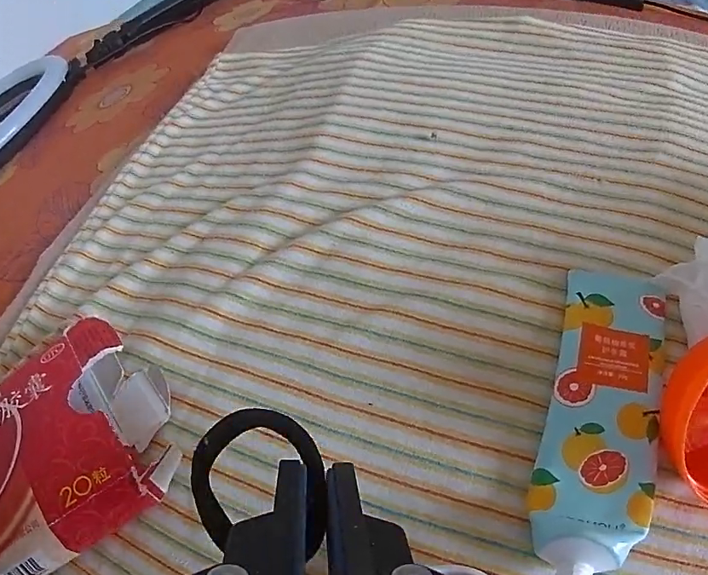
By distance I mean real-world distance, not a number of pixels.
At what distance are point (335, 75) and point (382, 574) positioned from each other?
27.1 centimetres

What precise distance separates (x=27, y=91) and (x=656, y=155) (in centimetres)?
61.8

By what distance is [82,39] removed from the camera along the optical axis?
636 millimetres

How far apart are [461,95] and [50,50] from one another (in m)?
0.722

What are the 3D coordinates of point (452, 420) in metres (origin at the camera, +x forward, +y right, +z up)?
(0.156, 0.031, -0.040)

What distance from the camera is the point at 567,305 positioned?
167 millimetres

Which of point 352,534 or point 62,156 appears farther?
point 62,156

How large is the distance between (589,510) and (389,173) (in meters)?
0.161

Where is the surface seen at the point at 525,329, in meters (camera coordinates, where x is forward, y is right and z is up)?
(0.169, 0.058, -0.013)

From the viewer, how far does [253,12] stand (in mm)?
466

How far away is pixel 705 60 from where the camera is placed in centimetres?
24.0

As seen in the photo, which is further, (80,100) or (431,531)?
(80,100)

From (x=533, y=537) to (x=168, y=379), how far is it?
0.139 metres

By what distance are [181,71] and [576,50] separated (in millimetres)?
319

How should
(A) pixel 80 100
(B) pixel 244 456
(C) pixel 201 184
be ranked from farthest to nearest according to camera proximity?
(A) pixel 80 100, (C) pixel 201 184, (B) pixel 244 456

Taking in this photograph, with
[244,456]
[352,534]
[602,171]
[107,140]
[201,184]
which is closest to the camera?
[352,534]

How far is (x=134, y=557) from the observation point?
14.6 centimetres

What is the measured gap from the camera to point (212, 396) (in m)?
0.179

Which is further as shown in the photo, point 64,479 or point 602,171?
point 602,171

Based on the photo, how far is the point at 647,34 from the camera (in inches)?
10.59

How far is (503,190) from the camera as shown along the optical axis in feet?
0.686

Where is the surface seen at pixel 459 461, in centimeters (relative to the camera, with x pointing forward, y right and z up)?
(14.8, 3.2, -5.1)

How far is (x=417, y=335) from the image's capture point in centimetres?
17.7
